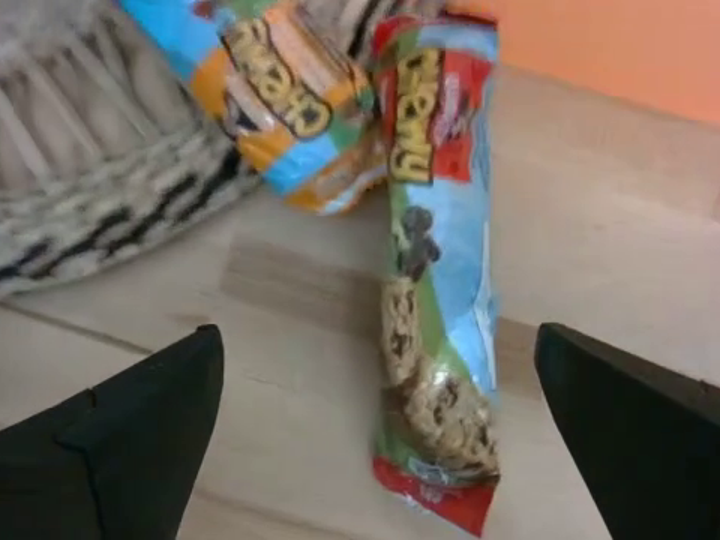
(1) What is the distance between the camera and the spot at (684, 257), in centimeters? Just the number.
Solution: 13.9
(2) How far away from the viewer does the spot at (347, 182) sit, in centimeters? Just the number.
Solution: 12.9
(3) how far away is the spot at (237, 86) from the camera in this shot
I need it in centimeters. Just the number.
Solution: 12.1
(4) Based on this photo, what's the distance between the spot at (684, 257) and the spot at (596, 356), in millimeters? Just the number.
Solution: 72
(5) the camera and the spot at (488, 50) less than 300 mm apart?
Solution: yes
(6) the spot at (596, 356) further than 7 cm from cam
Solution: yes
